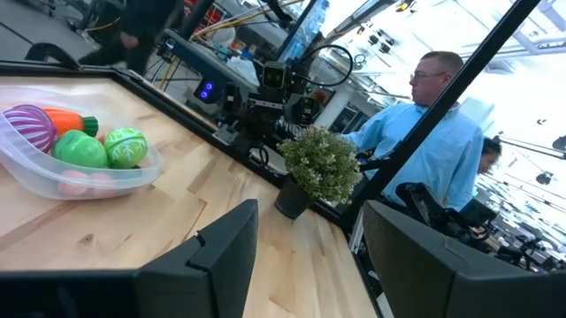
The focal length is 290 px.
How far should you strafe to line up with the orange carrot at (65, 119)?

0.283 metres left

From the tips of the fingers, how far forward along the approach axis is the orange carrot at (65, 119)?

about 0.250 metres

